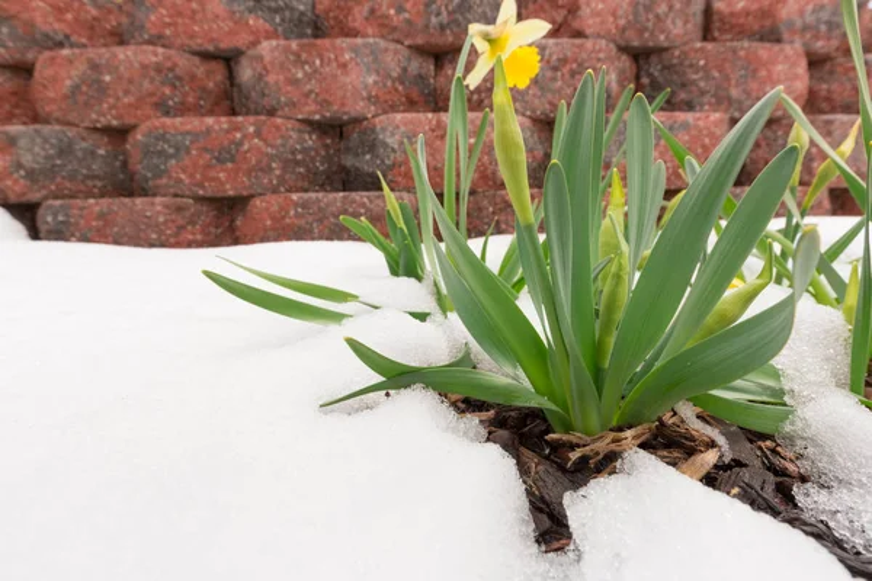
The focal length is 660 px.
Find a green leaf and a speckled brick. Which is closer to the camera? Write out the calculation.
Green leaf: at (677, 254), depth ≈ 28.3 cm
Speckled brick: at (233, 157), depth ≈ 107.3 cm
Comparison: 28.3 < 107.3
Answer: green leaf
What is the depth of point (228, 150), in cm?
106.9
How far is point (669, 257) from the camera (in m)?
0.28
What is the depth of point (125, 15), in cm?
112.7
